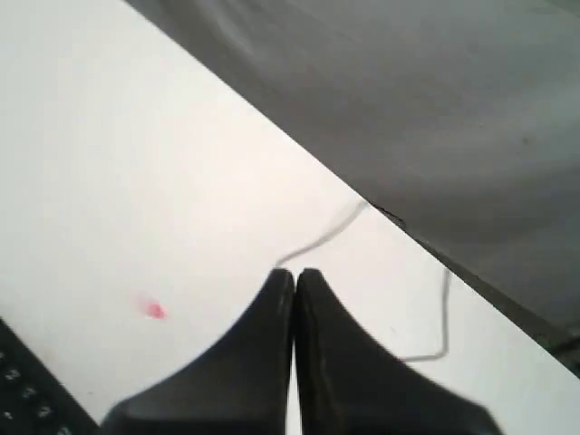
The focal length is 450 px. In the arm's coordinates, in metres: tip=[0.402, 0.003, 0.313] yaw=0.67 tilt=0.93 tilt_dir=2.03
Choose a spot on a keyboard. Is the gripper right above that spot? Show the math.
Keyboard: pixel (37, 407)
Where the gripper would land: (179, 426)
Offset right in the picture ≈ -0.110 m
Offset up in the picture ≈ 0.007 m
Picture right, in the arm's axes = (cos(yaw), sin(yaw)) = (cos(0.67), sin(0.67)) = (0.784, 0.621)
Picture up, in the arm's axes = (-sin(yaw), cos(yaw)) = (-0.621, 0.784)
Move = offset right * picture right + offset up * picture up = -0.110 * (0.784, 0.621) + 0.007 * (-0.621, 0.784) = (-0.091, -0.063) m
New position = tip + move = (0.402, 0.003) + (-0.091, -0.063) = (0.311, -0.060) m
Length of the move = sqrt((-0.091)^2 + (-0.063)^2) = 0.111 m
Lined up (within 0.02 m)? 0.111 >= 0.02, so no
